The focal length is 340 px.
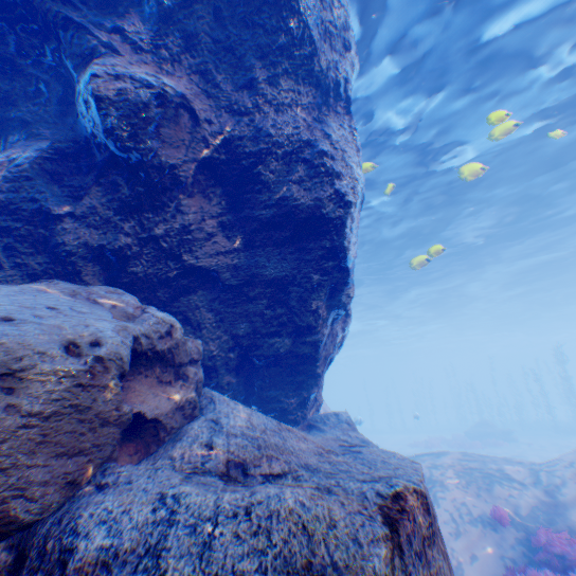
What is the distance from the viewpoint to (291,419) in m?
6.71

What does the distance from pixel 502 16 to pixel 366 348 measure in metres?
55.2

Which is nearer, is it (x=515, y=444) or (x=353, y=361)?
(x=515, y=444)

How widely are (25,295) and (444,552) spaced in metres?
4.50

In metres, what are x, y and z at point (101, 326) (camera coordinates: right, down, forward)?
(-1.77, 0.36, 3.22)

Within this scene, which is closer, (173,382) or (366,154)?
(173,382)

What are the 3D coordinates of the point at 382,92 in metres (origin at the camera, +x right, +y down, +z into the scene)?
(2.94, -6.09, 10.22)

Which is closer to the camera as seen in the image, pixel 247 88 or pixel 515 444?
pixel 247 88

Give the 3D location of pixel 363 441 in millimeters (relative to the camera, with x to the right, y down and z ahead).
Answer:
(1200, 2417, 5559)

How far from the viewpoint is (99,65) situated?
393 centimetres

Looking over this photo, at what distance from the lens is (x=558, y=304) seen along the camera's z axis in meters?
39.4

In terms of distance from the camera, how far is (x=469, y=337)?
186 ft

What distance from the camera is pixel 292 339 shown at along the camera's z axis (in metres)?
6.03

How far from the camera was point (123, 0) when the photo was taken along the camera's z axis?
4.51m

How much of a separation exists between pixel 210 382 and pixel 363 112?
9738 millimetres

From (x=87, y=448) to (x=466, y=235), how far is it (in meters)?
21.9

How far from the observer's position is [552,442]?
2764 cm

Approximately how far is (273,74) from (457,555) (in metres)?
10.2

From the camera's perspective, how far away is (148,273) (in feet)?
16.0

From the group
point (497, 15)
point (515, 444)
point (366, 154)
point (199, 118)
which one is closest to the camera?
point (199, 118)

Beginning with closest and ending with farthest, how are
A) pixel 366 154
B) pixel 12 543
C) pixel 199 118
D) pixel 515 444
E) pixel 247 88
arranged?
pixel 12 543, pixel 199 118, pixel 247 88, pixel 366 154, pixel 515 444

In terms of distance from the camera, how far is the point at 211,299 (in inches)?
221

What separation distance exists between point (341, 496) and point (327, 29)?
20.9 feet
